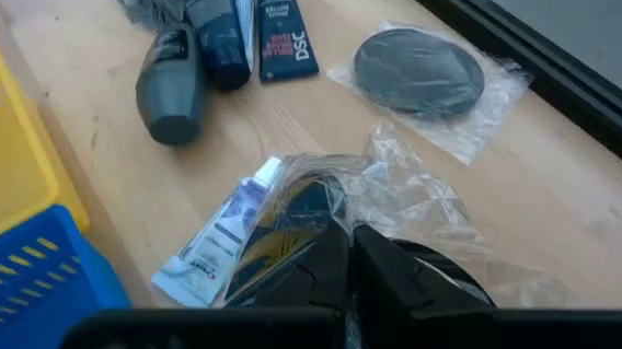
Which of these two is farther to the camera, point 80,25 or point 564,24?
point 564,24

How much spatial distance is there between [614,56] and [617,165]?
5.206 ft

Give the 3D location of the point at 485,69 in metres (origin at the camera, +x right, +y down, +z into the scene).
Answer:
(0.132, -0.079, 0.267)

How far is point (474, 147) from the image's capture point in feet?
0.805

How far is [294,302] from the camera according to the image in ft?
0.194

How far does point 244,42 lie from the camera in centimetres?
27.5

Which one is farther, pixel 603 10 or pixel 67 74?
pixel 603 10

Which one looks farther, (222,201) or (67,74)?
(67,74)

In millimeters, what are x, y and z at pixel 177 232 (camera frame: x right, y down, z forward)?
(-84, 37, 223)

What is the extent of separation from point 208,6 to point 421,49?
0.553ft

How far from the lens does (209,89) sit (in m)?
0.272

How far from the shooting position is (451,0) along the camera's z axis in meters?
0.288

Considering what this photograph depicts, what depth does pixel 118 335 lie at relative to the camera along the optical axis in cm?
3.5

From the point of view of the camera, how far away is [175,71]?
9.00 inches

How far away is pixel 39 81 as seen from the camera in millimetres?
278

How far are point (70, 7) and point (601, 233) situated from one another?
0.449m

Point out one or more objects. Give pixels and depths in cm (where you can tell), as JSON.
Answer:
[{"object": "white tube", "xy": [221, 239], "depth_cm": 20.5}, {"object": "crinkled clear wrap", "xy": [398, 199]}]

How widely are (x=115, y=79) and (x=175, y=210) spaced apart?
129mm
